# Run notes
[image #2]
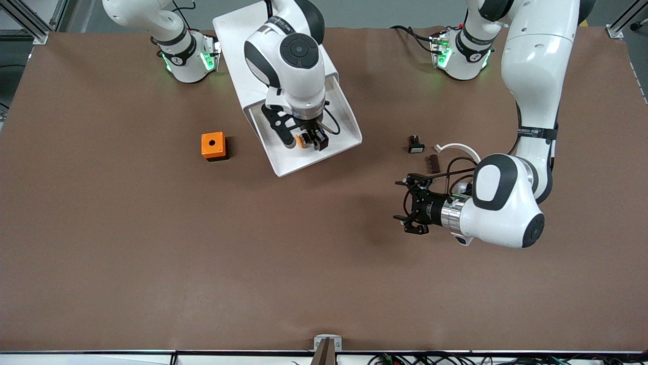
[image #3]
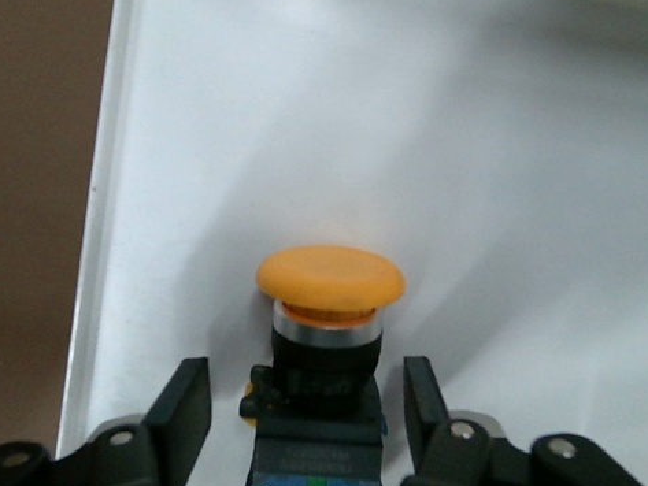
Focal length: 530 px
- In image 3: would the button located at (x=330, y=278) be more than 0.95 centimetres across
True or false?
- true
